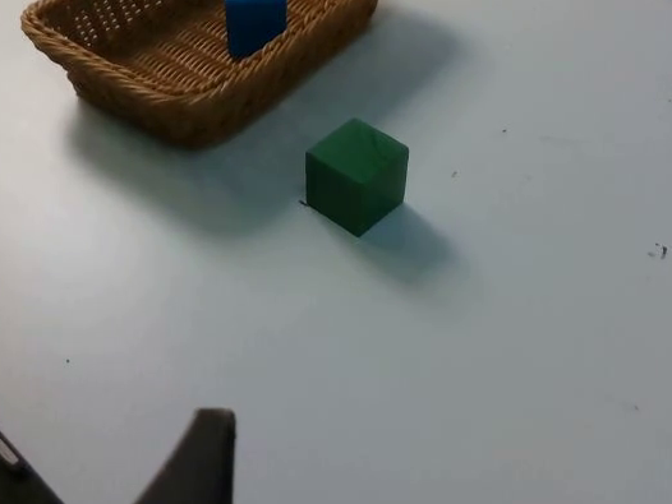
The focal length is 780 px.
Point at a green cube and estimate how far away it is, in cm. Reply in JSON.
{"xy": [357, 167], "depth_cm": 50.2}
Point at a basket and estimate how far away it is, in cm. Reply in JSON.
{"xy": [134, 29], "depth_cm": 68.0}
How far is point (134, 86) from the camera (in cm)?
54.0
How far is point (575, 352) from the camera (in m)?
0.464
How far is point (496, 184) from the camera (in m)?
0.562
